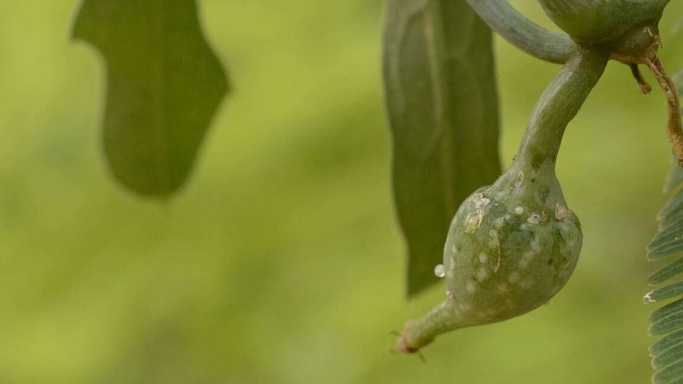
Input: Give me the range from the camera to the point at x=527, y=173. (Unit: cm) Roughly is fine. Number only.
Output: 14
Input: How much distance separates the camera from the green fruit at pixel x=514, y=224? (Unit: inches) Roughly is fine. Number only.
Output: 5
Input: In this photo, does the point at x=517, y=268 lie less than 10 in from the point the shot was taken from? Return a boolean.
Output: true
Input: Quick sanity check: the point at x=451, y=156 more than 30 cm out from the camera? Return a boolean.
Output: false
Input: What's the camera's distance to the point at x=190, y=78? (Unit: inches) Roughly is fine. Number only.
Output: 8
